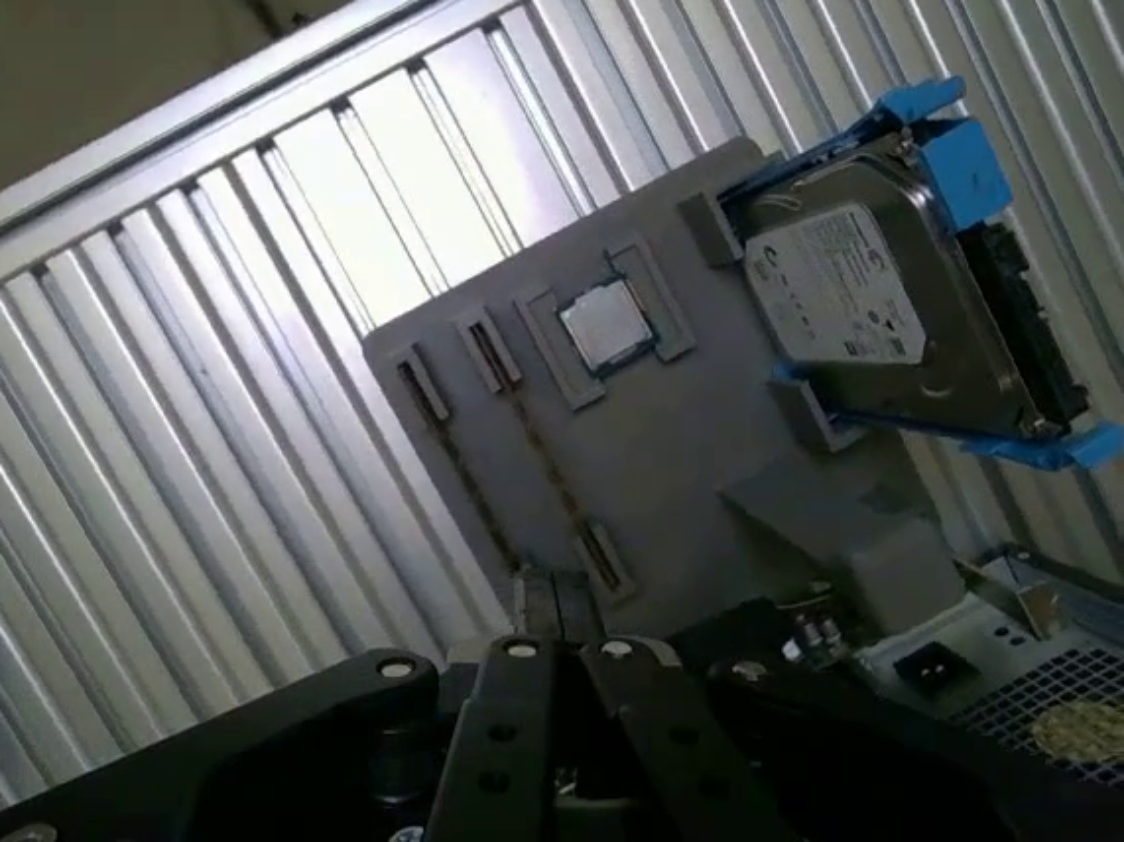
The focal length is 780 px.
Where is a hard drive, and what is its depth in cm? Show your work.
Position in the image: (869, 303)
Opposite edges: (835, 147), (956, 429)
Span in the image = √((956 − 835)² + (429 − 147)²) = 307 px
True span ≈ 10.1 cm
Distance = focal length × true span ÷ span in the image = 780 × 10.1 ÷ 307 = 25.7 cm
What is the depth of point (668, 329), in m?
0.35
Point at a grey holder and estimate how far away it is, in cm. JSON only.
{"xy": [654, 473], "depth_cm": 36.3}
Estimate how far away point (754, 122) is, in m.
0.36
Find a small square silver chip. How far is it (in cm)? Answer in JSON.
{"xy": [607, 325], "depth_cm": 34.6}
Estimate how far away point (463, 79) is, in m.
0.36
